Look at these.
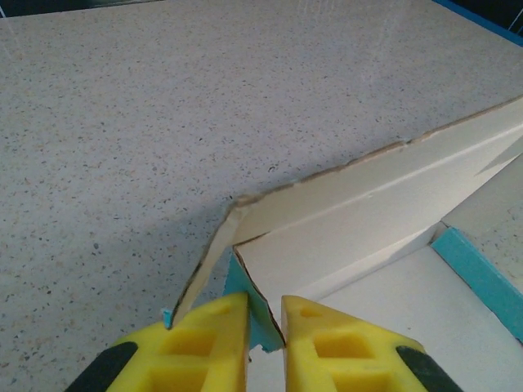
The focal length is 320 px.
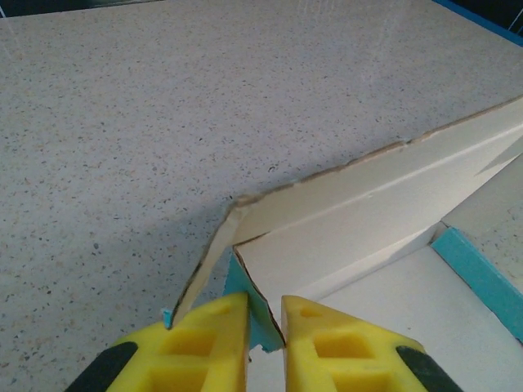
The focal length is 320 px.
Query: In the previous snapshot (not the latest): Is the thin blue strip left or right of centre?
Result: right
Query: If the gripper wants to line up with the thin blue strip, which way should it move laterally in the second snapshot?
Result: right
